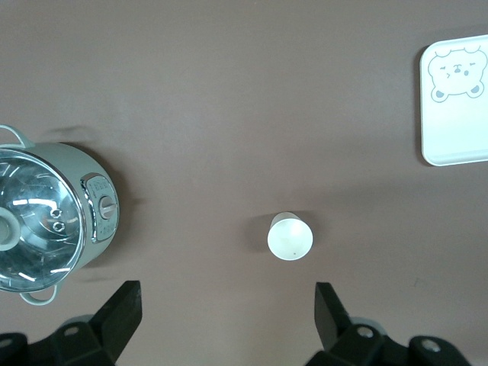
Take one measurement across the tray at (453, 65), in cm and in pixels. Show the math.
Real span ≈ 22.1 cm
Opposite edges: (454, 40), (454, 164)
Span in pixels = 164 − 40 = 124 px
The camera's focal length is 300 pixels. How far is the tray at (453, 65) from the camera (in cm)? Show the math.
Depth = focal length × real span / span in pixels = 300 × 22.1 / 124 = 53.5 cm
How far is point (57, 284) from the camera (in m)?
0.511
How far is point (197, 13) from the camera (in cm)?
53.1
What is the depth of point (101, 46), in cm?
54.7
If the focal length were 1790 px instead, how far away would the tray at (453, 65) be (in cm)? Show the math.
Depth = focal length × real span / span in pixels = 1790 × 22.1 / 124 = 319.0 cm
